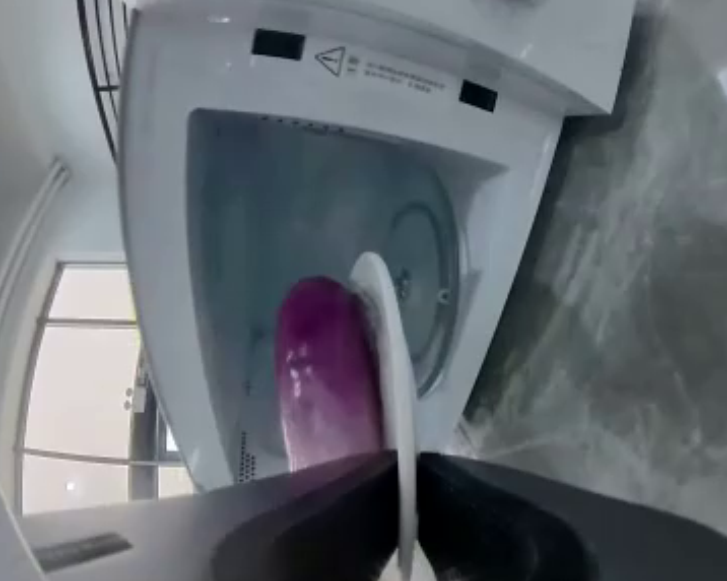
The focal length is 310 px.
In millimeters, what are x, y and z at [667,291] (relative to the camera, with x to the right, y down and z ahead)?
(154, -2, 112)

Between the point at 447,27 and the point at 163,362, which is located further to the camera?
the point at 163,362

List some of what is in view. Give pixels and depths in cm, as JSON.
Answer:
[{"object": "round tray", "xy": [431, 263], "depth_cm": 26.6}]

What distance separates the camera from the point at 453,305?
23.1 centimetres

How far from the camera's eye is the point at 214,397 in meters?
0.20

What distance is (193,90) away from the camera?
4.71 inches

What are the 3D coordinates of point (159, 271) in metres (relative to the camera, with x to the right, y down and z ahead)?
(-0.108, -0.011, 0.152)

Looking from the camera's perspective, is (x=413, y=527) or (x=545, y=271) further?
(x=545, y=271)

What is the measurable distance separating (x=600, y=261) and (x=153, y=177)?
0.25m

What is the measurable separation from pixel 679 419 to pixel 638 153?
0.492 ft

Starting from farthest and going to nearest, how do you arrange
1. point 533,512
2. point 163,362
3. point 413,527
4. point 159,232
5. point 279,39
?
point 163,362
point 159,232
point 279,39
point 413,527
point 533,512

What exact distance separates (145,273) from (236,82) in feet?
0.34

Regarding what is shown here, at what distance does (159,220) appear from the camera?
14.2 cm

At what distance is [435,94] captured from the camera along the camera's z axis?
141 mm

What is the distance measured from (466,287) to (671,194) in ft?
0.48

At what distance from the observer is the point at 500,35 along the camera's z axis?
0.11 m

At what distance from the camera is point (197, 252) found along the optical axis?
16.5 centimetres

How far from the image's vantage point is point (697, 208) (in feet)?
0.31
